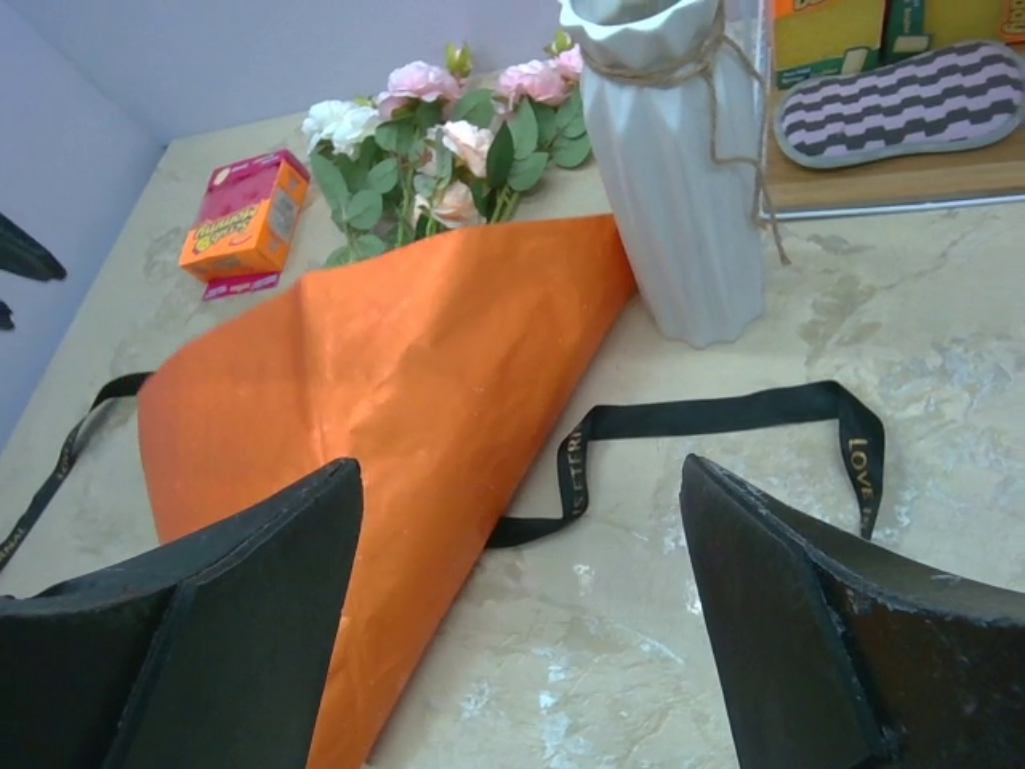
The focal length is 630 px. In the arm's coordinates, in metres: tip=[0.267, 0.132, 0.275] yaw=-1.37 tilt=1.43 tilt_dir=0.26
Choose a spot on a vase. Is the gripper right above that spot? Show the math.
Vase: pixel (681, 204)
Where the gripper would land: (691, 643)
Offset right in the picture ≈ 0.043 m
Offset up in the picture ≈ 0.179 m
Picture right, in the arm's axes = (cos(yaw), sin(yaw)) = (cos(-1.37), sin(-1.37)) = (0.199, -0.980)
Picture up, in the arm's axes = (-sin(yaw), cos(yaw)) = (0.980, 0.199)
Move = offset right × picture right + offset up × picture up = 0.043 × (0.199, -0.980) + 0.179 × (0.980, 0.199) = (0.184, -0.007) m
Target = tip + move = (0.267, 0.132) + (0.184, -0.007) = (0.451, 0.125) m
Length of the move = √(0.184² + (-0.007)²) = 0.184 m
Lined up (within 0.02 m)? 0.184 ≥ 0.02, so no
